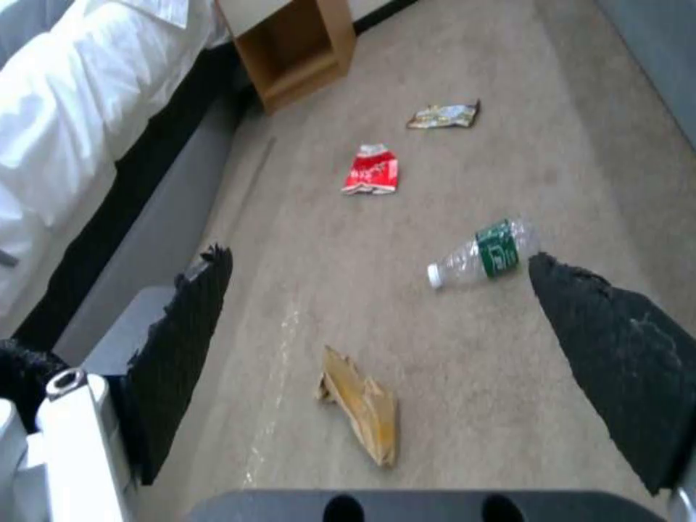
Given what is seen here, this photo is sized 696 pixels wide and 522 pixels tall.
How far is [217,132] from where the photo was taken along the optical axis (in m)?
1.47

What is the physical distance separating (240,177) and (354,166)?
0.59 metres

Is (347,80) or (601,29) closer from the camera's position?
(601,29)

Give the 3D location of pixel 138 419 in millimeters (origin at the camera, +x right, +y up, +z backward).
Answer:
(-40, -23, -67)

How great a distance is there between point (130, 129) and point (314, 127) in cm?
57.9

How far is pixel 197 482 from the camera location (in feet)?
2.11

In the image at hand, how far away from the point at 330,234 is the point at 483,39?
0.68m

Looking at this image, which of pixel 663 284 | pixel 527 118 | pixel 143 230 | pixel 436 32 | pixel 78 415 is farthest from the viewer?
pixel 436 32

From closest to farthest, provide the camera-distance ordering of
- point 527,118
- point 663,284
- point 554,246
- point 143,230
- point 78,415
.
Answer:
point 78,415, point 663,284, point 554,246, point 527,118, point 143,230

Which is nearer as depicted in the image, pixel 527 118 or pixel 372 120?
pixel 527 118

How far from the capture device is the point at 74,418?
0.06m

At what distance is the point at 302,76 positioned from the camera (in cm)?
148.2

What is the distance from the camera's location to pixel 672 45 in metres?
0.54

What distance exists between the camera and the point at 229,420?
691mm

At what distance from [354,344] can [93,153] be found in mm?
741

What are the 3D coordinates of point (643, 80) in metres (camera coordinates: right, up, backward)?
(0.577, 0.263, -0.681)

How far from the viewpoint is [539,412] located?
455mm

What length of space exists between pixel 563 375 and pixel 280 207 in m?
0.82

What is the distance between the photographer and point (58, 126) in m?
0.81

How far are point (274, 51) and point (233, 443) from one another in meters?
1.43

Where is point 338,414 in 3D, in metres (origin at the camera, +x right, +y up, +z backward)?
(-0.016, -0.193, -0.590)

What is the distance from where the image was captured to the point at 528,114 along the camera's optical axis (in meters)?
0.78
